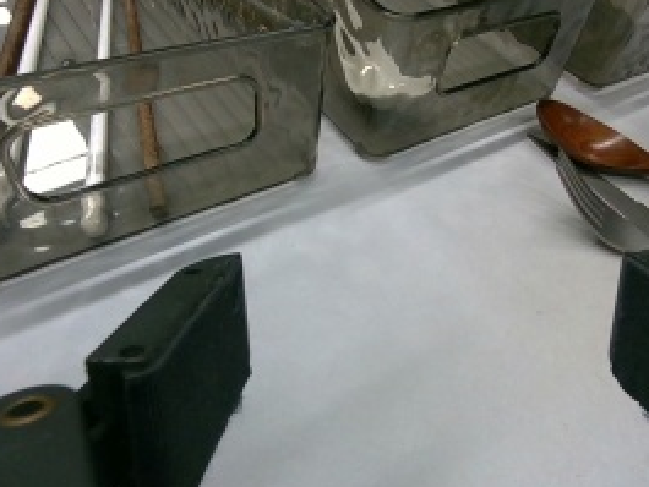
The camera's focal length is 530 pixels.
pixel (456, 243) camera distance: 235 mm.
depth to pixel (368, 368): 191 mm.
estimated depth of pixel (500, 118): 304 mm.
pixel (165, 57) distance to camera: 176 mm.
